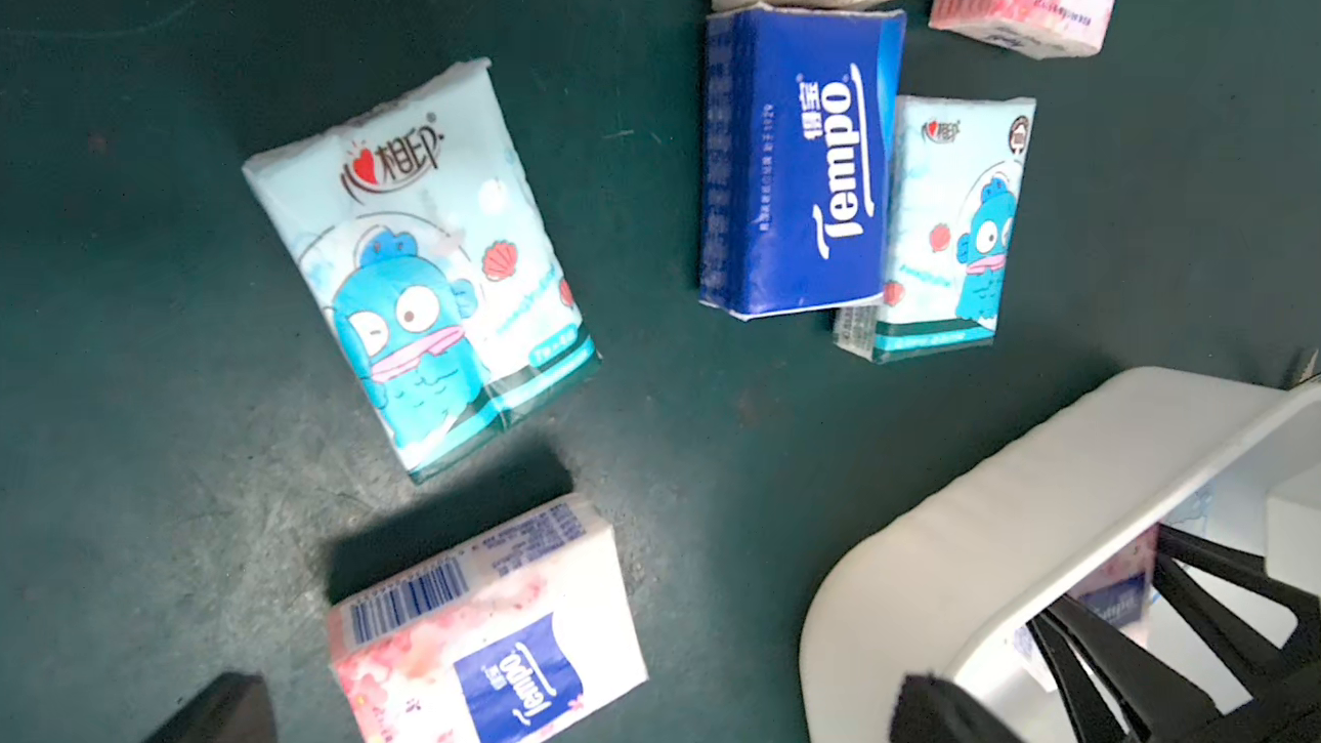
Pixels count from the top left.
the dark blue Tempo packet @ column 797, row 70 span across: 5 centimeters.
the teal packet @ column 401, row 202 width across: 5 centimeters.
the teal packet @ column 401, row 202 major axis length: 7 centimeters.
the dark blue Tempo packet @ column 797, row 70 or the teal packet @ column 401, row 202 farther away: The dark blue Tempo packet.
